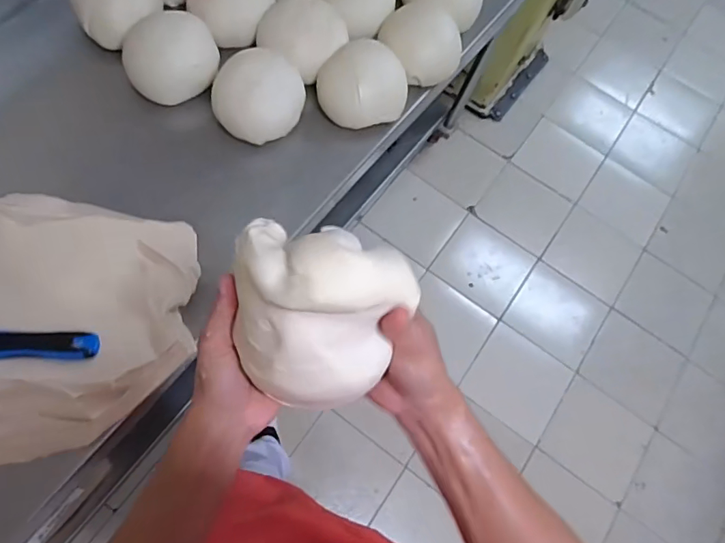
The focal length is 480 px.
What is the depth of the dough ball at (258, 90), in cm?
77.9
